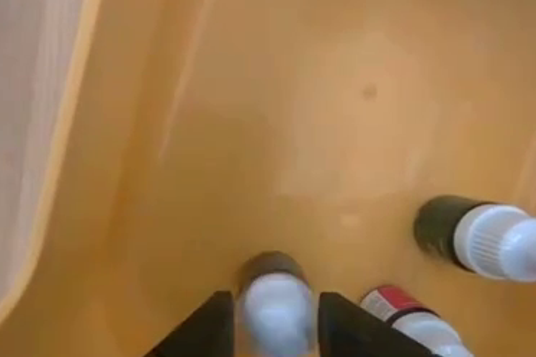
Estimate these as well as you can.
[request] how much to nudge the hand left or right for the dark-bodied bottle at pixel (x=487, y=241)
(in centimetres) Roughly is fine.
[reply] Just about 5 centimetres right.
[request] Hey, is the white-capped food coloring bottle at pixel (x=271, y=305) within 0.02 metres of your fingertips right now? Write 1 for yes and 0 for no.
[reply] 1
